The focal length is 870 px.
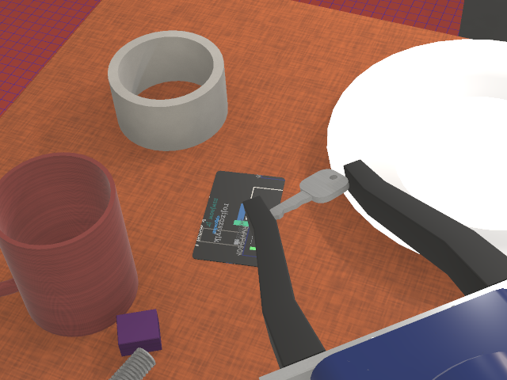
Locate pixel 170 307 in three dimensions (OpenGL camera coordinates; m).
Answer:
(-0.056, -0.080, -0.592)

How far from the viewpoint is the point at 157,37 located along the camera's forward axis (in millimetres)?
710

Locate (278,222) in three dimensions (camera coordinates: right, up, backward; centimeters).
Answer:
(1.8, -2.4, -63.7)

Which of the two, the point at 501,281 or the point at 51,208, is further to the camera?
the point at 51,208

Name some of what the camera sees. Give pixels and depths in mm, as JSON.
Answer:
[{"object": "block", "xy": [139, 332], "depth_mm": 562}]

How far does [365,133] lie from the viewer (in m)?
0.68

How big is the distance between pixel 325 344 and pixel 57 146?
0.919 feet

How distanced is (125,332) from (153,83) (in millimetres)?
257

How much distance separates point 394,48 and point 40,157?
347mm

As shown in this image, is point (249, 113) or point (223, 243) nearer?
point (223, 243)

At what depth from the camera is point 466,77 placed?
718 mm

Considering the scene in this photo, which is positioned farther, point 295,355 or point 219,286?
point 219,286

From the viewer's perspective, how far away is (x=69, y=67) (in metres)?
0.77

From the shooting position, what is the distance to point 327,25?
2.582 feet

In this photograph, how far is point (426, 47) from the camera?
2.386 feet

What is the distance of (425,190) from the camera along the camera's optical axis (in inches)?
25.43

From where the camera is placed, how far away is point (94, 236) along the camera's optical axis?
1.703 feet

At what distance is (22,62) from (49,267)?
182.1 centimetres
